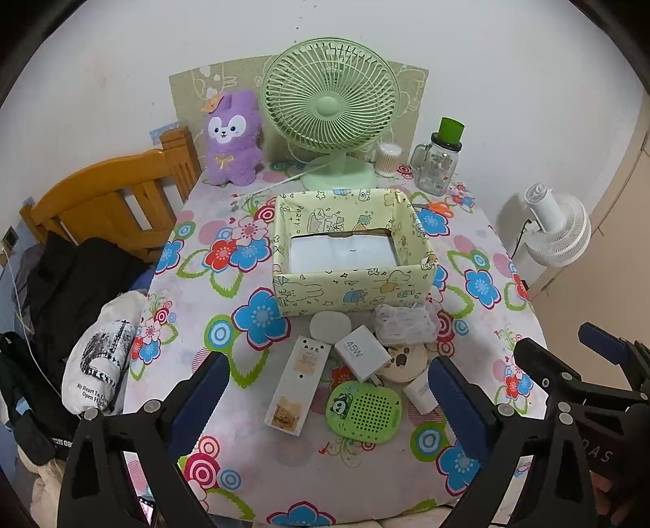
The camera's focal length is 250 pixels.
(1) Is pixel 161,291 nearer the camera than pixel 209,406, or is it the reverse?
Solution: Pixel 209,406.
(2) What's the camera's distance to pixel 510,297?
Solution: 376 mm.
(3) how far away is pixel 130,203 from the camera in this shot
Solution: 584 mm.
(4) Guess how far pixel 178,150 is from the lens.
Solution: 457 mm.
